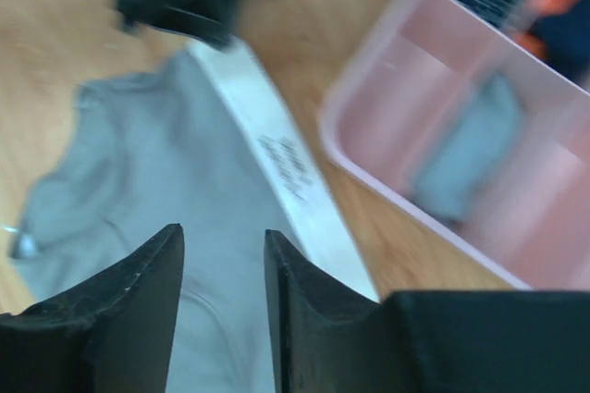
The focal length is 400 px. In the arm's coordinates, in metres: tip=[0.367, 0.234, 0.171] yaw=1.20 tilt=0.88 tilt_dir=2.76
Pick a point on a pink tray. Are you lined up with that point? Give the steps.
Pink tray: pixel (548, 227)
Going straight down, the gripper lands at: (231, 211)
Error right in the image ≈ 0.236 m
Error up in the image ≈ -0.014 m
Image right, in the arm's axes = (cos(yaw), sin(yaw)) = (cos(1.20), sin(1.20)) = (0.362, 0.932)
Image up, in the arm's axes = (-sin(yaw), cos(yaw)) = (-0.932, 0.362)
Move = error right * image right + error up * image up = 0.236 * (0.362, 0.932) + (-0.014) * (-0.932, 0.362) = (0.098, 0.215) m
Goal = tip + move = (0.367, 0.234) + (0.098, 0.215) = (0.465, 0.449) m
Distance to move = sqrt(0.098^2 + 0.215^2) = 0.236 m
Lined up (within 0.02 m)? 0.236 >= 0.02, so no
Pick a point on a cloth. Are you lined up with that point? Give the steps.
Cloth: pixel (474, 148)
Going straight down, the gripper lands at: (231, 211)
Error right in the image ≈ 0.154 m
Error up in the image ≈ 0.042 m
Image right, in the arm's axes = (cos(yaw), sin(yaw)) = (cos(1.20), sin(1.20)) = (0.362, 0.932)
Image up, in the arm's axes = (-sin(yaw), cos(yaw)) = (-0.932, 0.362)
Move = error right * image right + error up * image up = 0.154 * (0.362, 0.932) + 0.042 * (-0.932, 0.362) = (0.017, 0.159) m
Goal = tip + move = (0.367, 0.234) + (0.017, 0.159) = (0.384, 0.393) m
Distance to move = sqrt(0.017^2 + 0.159^2) = 0.160 m
Lined up (within 0.02 m)? 0.160 >= 0.02, so no
